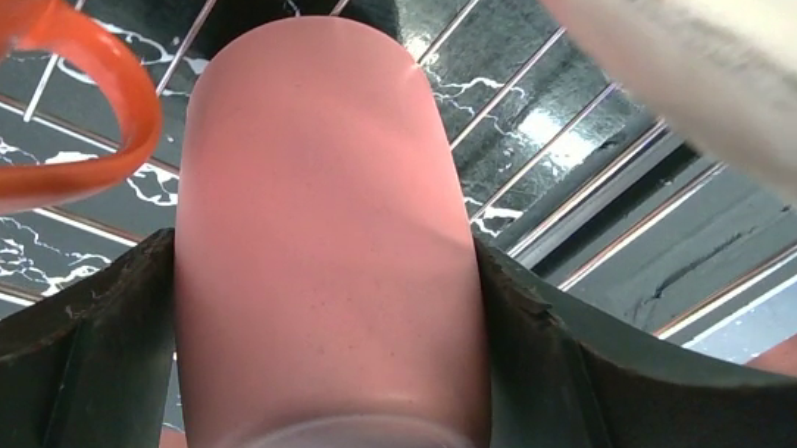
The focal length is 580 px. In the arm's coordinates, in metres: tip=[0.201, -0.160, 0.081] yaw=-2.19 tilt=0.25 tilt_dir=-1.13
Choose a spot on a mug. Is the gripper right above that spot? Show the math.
Mug: at (330, 325)
Going straight down, the gripper lands at: (308, 101)
Gap right in the image ≈ -0.006 m, after correcting for the viewing angle (in raw pixels, the point is right of the landing spot)
Gap up in the image ≈ 0.025 m, after correcting for the viewing angle (in raw pixels, the point is below the landing spot)
Image right, in the arm's axes = (cos(yaw), sin(yaw)) = (cos(-2.19), sin(-2.19)) = (-0.580, -0.814)
Image up, in the arm's axes = (-sin(yaw), cos(yaw)) = (0.814, -0.580)
Move = gap right * image right + gap up * image up = -0.006 * (-0.580, -0.814) + 0.025 * (0.814, -0.580) = (0.024, -0.010) m
New position = tip + move = (0.201, -0.160) + (0.024, -0.010) = (0.225, -0.170) m
Length of the move = sqrt(0.024^2 + (-0.010)^2) = 0.026 m
Lined up (within 0.02 m)? 0.026 >= 0.02, so no
